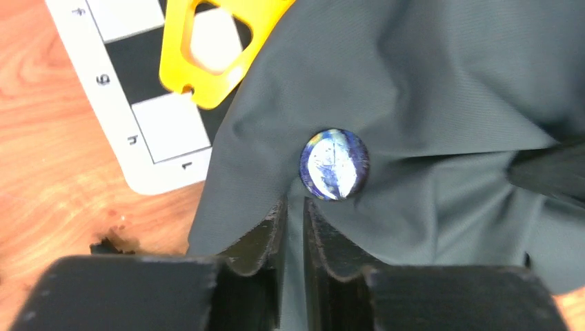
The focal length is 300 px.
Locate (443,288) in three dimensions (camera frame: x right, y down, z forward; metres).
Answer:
(0.016, 0.013, 0.032)

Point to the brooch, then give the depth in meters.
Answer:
[334, 165], 0.171 meters

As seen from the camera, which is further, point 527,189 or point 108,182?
point 108,182

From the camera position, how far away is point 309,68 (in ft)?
0.52

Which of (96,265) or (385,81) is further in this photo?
(385,81)

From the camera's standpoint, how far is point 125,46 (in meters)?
0.17

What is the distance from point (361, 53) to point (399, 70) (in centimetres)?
2.1

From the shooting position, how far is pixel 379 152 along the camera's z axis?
0.17 m

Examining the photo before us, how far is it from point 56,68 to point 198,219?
0.387 ft

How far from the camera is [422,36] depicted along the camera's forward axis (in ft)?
0.45

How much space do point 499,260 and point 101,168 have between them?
24.4 cm

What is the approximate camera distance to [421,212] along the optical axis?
161mm

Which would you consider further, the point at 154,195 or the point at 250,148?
the point at 154,195

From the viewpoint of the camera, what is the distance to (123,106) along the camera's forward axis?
17.5 centimetres

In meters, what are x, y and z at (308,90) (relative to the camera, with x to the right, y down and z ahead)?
(0.006, -0.042, 0.162)

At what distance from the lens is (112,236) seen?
0.19 metres

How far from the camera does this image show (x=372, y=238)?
16.7cm

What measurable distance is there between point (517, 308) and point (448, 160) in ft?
0.45
